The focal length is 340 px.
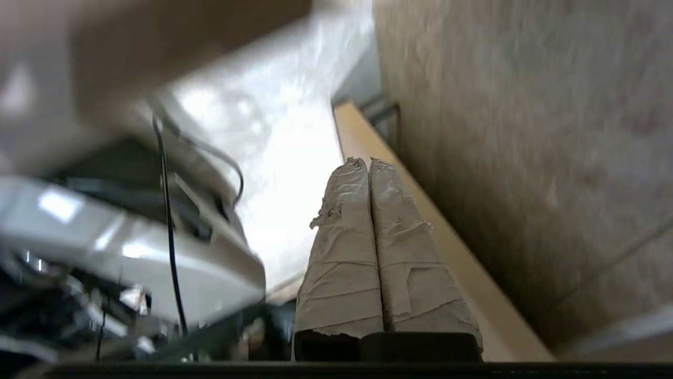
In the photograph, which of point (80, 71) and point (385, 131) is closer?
point (80, 71)

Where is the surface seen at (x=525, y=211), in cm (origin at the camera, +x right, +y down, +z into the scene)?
(25.1, 2.8, 44.7)

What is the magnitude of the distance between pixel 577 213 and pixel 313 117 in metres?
0.464

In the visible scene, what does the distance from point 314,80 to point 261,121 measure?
0.401ft

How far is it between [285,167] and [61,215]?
0.429 m

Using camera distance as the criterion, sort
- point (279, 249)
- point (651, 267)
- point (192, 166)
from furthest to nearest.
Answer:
point (279, 249) → point (192, 166) → point (651, 267)

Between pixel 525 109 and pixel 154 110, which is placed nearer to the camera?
pixel 525 109

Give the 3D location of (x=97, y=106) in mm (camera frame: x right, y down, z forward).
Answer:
(-349, -122, 480)

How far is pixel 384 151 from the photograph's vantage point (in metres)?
0.603

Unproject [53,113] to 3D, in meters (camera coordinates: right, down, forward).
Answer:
(-0.396, -0.106, 0.459)

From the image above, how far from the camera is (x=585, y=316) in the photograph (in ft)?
1.443

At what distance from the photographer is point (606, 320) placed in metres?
0.405

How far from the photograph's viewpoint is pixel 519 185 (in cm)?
42.8

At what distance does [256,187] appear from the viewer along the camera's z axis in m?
0.733

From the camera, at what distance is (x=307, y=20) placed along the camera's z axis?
20.57 inches

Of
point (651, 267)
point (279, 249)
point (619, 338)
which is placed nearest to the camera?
point (651, 267)

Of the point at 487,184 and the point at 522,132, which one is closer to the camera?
the point at 522,132

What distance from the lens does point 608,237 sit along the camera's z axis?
332 mm

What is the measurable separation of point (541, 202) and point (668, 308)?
14.9 cm

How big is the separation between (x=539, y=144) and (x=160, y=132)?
54.7 cm

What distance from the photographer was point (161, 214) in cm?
43.7

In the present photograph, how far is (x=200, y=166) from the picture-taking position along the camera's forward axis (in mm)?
630

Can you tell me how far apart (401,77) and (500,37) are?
10.15 inches
